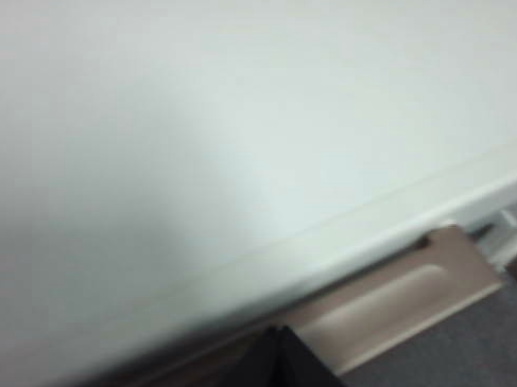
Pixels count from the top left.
Query: In order to align with the handle located at 397,299, should the arm translate left or right?
Result: Right
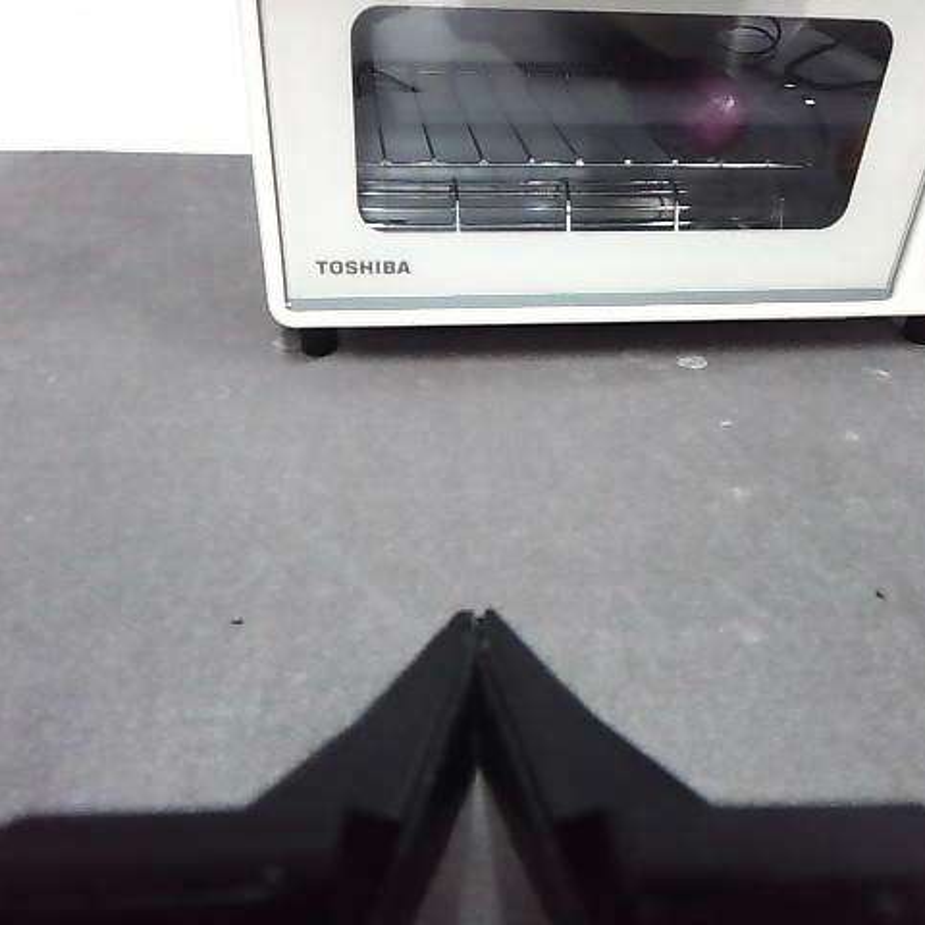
Query: In order to align with the oven, should the arm translate left or right?
Result: Right
